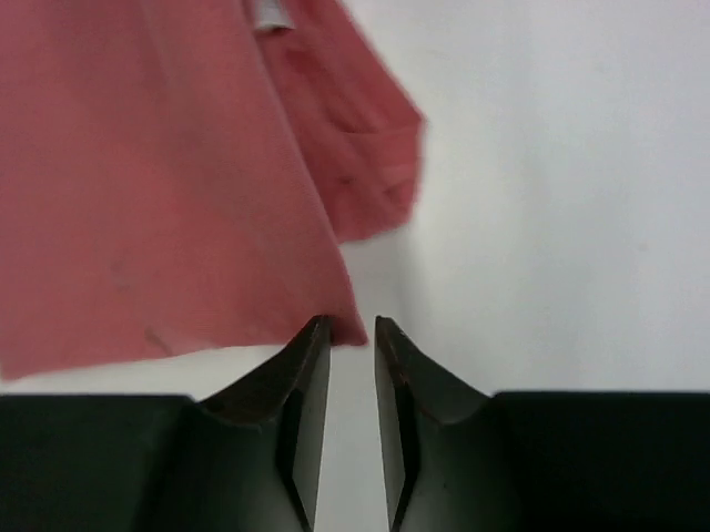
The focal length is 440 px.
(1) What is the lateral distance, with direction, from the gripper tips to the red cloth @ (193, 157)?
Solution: It comes to 7.0 centimetres left.
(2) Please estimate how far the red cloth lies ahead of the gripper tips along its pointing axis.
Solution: About 8.0 centimetres, forward only.
